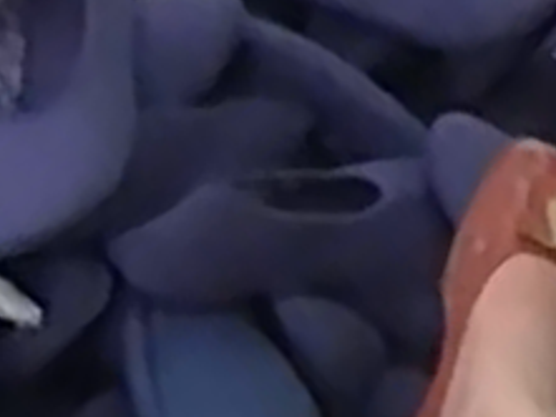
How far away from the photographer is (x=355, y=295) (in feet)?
3.658

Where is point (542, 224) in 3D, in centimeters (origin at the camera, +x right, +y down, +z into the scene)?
(14.1, 0.9, 94.0)

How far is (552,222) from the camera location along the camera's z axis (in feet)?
3.090

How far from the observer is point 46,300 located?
3.381 ft

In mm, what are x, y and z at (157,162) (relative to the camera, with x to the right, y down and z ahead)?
(-71, -28, 1058)

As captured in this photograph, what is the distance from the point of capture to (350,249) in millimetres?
1120

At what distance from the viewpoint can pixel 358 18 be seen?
4.160 ft

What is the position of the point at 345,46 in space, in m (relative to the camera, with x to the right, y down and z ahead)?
(0.049, -0.117, 1.274)

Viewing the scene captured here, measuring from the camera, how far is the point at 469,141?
3.695 feet

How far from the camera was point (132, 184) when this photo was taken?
1.053 metres

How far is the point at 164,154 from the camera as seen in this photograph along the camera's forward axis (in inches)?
41.76

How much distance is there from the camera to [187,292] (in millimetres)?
1091
